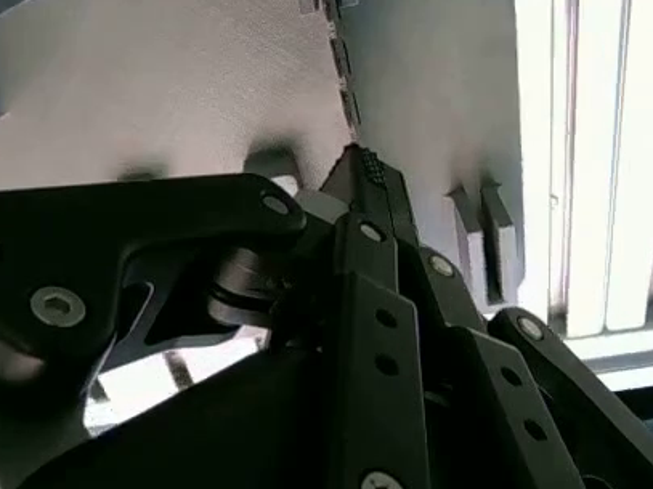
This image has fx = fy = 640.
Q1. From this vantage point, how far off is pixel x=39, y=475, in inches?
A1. It's roughly 2.4 in from the lens.

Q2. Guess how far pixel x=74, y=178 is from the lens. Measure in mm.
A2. Its depth is about 210 mm.

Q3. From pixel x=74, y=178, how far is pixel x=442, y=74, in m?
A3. The distance is about 0.124 m.

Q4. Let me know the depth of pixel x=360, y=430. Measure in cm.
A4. Roughly 7.3 cm.

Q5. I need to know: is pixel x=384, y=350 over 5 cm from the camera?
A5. yes

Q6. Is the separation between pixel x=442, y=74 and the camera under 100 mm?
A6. no

